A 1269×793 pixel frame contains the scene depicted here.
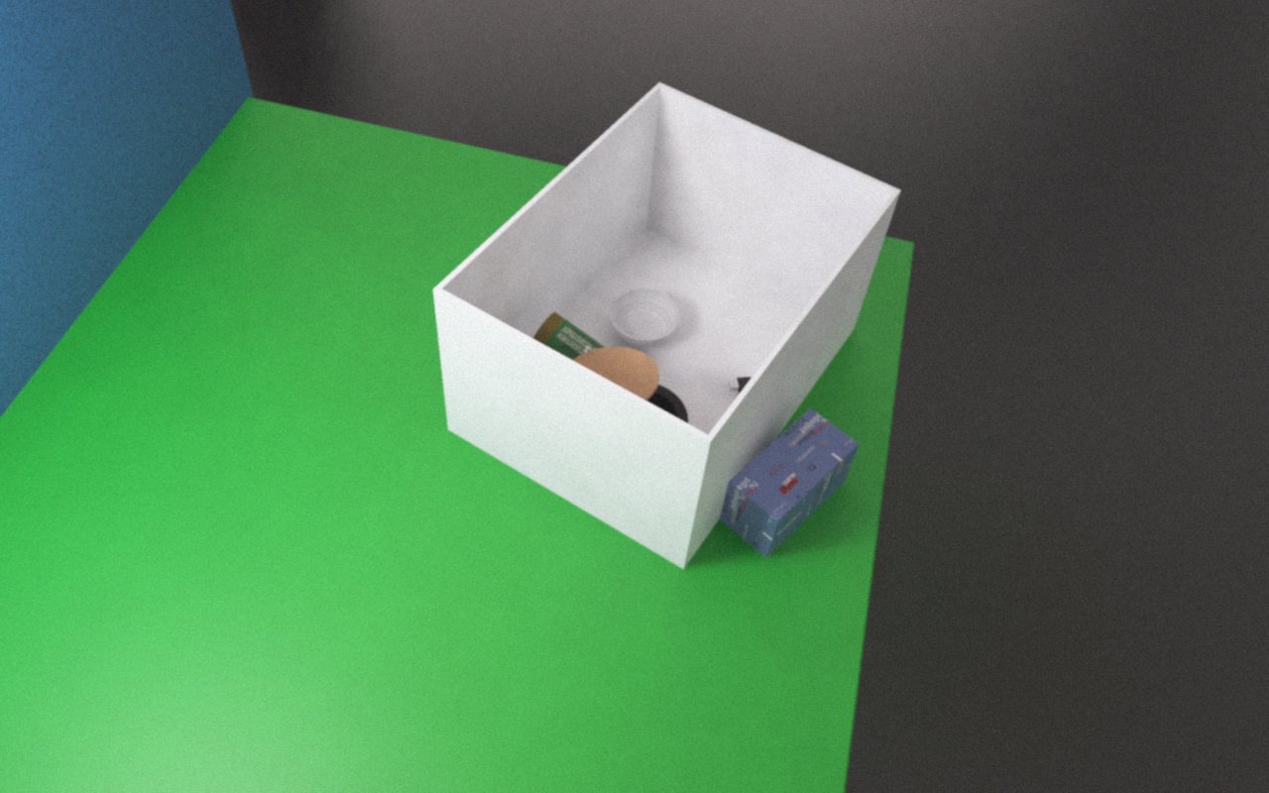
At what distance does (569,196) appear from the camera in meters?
1.174

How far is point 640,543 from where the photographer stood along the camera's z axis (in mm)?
1128

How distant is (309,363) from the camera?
1243 millimetres

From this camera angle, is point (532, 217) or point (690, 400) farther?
point (690, 400)

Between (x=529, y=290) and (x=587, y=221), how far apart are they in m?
0.112

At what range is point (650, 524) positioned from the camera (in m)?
1.091

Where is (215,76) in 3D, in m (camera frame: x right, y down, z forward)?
(-0.542, -0.414, 1.428)

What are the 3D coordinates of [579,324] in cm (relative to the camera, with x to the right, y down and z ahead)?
(-6.5, -8.5, 130.3)

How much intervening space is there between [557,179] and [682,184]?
9.38 inches

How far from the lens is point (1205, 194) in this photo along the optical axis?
2580 mm

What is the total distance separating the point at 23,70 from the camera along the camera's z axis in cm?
108.1

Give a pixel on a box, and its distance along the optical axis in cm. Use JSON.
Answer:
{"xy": [787, 482], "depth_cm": 110.0}

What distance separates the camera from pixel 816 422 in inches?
45.23

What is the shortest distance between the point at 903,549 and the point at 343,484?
1.108 metres

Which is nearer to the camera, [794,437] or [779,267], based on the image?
[794,437]

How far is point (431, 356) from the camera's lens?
126.1cm

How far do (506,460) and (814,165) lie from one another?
461 millimetres
